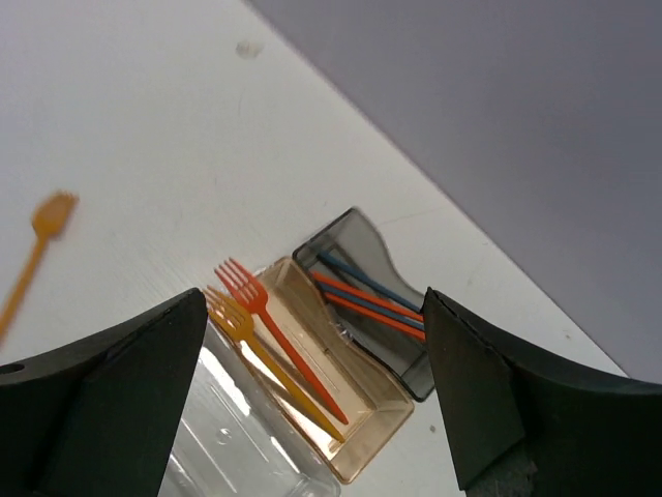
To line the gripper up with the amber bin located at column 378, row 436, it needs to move 0.04 m to the right.
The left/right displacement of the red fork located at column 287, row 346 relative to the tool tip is 0.03 m to the left.
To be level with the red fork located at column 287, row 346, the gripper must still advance 0.07 m.
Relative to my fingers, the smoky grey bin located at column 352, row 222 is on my right.
